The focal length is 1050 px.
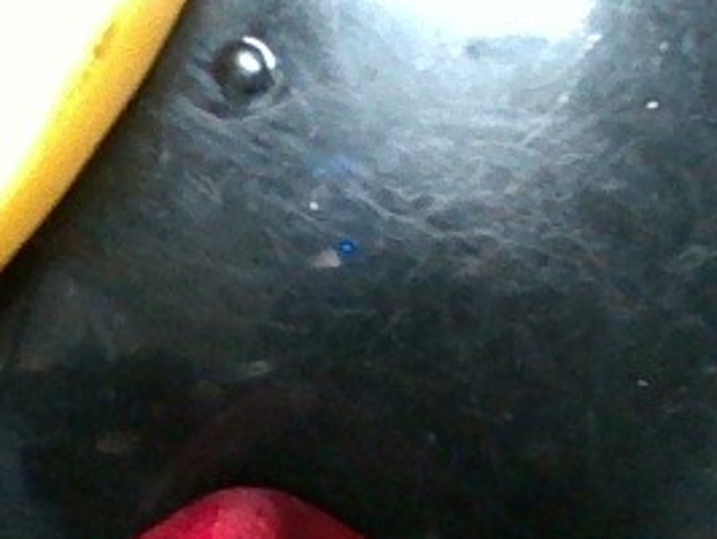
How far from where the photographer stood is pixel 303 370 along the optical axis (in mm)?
181

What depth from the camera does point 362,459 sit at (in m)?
0.182

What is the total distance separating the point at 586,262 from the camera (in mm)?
177

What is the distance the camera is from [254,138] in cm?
17.5

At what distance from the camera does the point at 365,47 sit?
172 mm

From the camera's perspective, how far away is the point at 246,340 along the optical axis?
180 mm

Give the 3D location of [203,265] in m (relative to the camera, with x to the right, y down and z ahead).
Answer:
(-0.026, 0.000, 0.179)

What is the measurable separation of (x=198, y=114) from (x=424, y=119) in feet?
0.122

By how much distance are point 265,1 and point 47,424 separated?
3.21 inches

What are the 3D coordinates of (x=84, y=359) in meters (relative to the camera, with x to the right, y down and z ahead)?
(-0.048, 0.016, 0.181)

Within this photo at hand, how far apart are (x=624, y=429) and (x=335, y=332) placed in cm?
5.3

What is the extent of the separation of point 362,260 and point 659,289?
0.165ft

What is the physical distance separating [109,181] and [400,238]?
5.0cm

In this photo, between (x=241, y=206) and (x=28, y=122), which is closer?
(x=28, y=122)

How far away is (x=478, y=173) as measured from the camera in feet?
0.574

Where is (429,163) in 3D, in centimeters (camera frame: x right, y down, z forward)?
(1.2, -1.7, 17.5)

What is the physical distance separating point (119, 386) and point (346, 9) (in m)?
0.074

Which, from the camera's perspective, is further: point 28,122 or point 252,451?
point 252,451

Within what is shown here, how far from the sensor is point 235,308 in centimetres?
18.0

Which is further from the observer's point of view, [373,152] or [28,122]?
[373,152]

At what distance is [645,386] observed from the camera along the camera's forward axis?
0.588 ft
